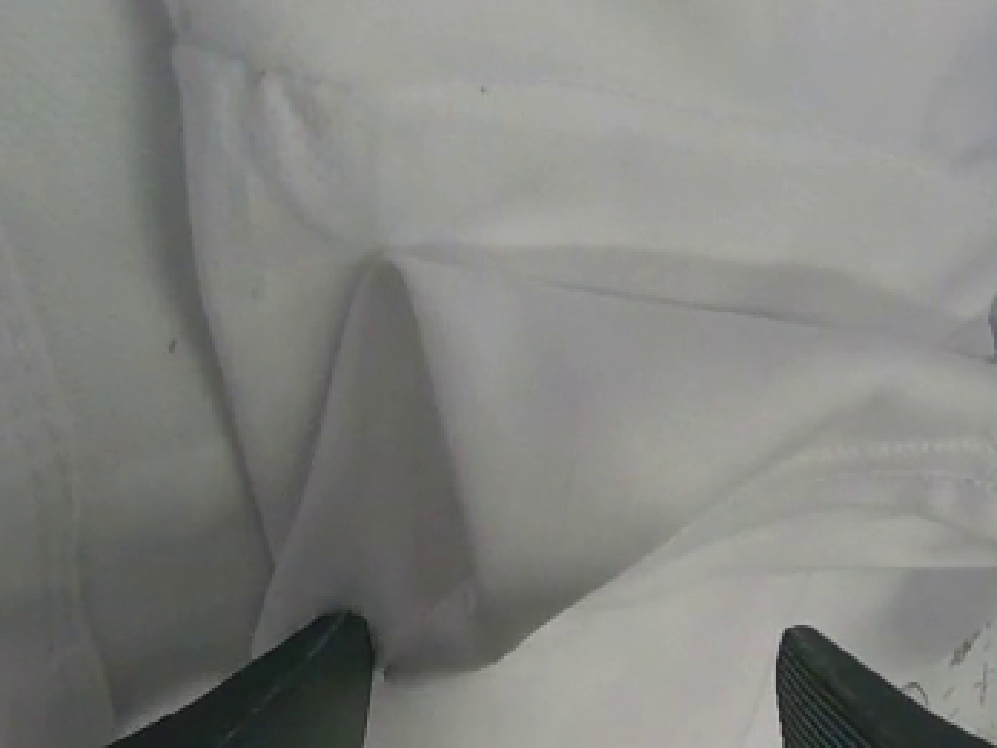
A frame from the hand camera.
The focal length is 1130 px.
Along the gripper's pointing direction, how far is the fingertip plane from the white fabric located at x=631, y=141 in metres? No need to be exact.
roughly 0.06 m
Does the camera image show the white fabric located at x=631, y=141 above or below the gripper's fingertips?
above
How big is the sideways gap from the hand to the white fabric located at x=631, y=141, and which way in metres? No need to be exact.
right: 0.01 m
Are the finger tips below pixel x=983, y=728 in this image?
no
